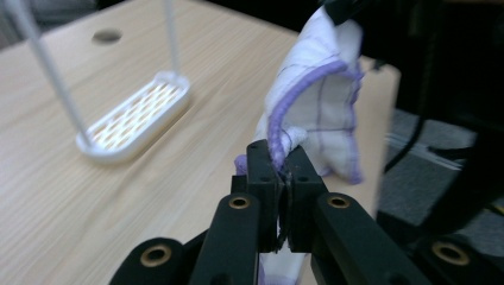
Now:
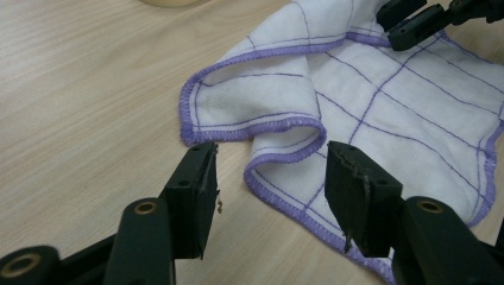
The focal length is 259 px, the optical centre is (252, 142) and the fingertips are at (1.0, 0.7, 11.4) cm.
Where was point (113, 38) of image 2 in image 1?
[83, 209]
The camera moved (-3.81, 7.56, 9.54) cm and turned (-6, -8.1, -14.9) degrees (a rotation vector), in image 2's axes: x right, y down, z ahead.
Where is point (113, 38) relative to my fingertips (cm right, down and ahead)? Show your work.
Match in image 1: (83, 209)
Lens distortion: small
With the camera's turn undone = (83, 209) rotated by (6, 8.1, 14.9) degrees = (126, 140)
Parallax in y = 140 − 38 = 102 px
Pixels from centre = 140 − 142 = -2 px
Depth = (focal length × move down − pixels from centre × move ahead) / parallax = (259 × 7.56 − (-2) × 9.54) / 102 = (1958.04 − (-19.08)) / 102 = 1977.12 / 102 = 19.4 cm
Right of the camera = (x − centre x) × depth / focal length = (113 − 252) × 19.4 / 259 = -10.4 cm
Down from the camera = (y − centre y) × depth / focal length = (38 − 142) × 19.4 / 259 = -7.8 cm
From the fingertips = (right, down, depth) − fingertips = (-10.4, -7.8, 19.4) − (1.0, 0.7, 11.4) = (-11.4, -8.5, 8.0) cm
Between the fingers? no
